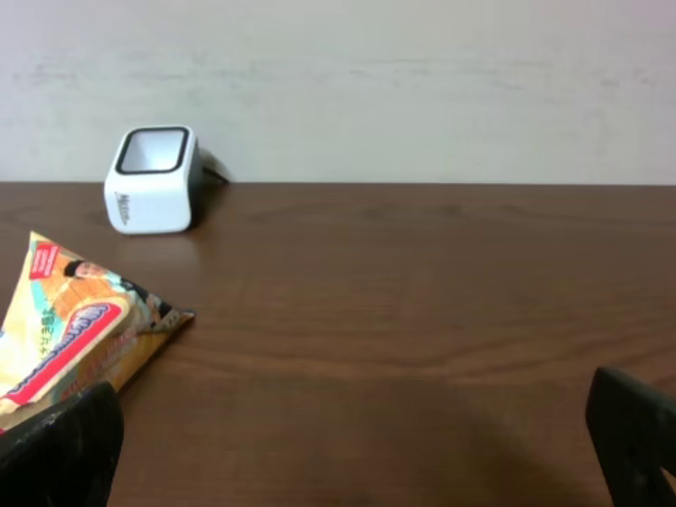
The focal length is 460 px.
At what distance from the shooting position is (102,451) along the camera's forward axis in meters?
0.086

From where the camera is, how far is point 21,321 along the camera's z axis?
304 millimetres

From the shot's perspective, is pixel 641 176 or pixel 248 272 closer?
pixel 248 272

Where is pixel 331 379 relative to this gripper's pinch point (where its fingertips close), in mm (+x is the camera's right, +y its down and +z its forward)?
(-6, 53, 221)

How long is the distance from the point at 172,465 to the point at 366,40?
0.458 metres

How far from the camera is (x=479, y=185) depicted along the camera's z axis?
0.587 meters

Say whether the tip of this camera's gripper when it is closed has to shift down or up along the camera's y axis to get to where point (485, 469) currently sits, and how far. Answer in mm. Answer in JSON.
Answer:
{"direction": "down", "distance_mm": 87}

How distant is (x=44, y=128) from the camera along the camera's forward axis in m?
0.597

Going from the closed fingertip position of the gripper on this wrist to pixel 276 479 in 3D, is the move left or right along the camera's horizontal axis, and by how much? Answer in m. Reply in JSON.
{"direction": "left", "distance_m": 0.035}

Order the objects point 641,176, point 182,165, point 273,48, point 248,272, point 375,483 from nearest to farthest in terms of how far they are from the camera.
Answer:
point 375,483
point 248,272
point 182,165
point 273,48
point 641,176

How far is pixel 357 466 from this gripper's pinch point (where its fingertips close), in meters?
0.187

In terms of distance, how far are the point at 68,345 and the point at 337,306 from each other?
0.639 ft

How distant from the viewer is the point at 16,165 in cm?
62.9

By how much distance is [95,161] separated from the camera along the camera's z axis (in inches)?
24.23

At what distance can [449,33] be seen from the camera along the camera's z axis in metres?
0.502

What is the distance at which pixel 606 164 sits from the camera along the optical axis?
56.9 centimetres

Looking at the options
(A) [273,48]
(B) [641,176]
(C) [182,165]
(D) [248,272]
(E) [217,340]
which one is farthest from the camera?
(B) [641,176]

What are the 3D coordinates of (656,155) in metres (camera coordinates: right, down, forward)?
(0.398, -0.122, 0.557)

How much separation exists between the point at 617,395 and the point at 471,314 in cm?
29.3

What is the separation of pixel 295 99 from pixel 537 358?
0.397m

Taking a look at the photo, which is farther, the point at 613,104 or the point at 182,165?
the point at 613,104

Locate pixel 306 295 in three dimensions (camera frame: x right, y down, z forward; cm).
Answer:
(-2.7, 3.6, 39.9)

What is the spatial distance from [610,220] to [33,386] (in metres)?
0.546

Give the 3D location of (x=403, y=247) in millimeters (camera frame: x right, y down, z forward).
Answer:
(66, -6, 461)

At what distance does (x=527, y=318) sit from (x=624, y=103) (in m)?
0.339

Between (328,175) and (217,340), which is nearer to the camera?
(217,340)

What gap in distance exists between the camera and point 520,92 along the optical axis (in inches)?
20.89
